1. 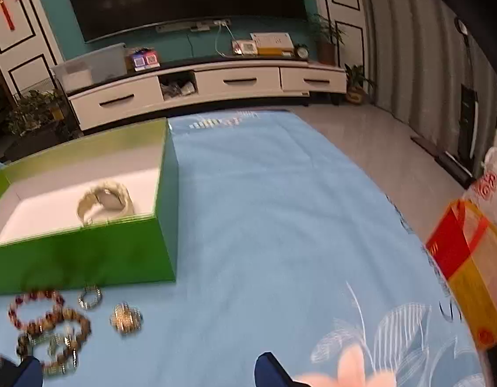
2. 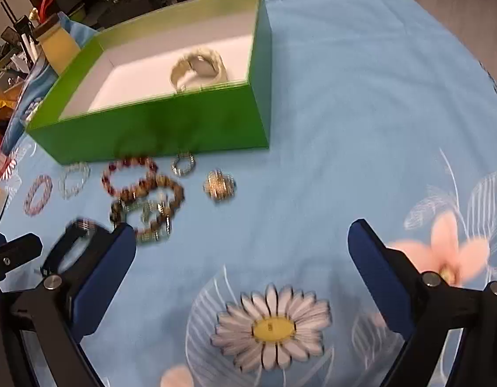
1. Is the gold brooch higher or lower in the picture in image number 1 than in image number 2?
lower
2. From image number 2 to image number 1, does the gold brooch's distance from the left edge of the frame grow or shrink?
shrink
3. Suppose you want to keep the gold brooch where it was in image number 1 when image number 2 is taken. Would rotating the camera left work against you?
yes
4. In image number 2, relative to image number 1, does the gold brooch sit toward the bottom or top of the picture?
top
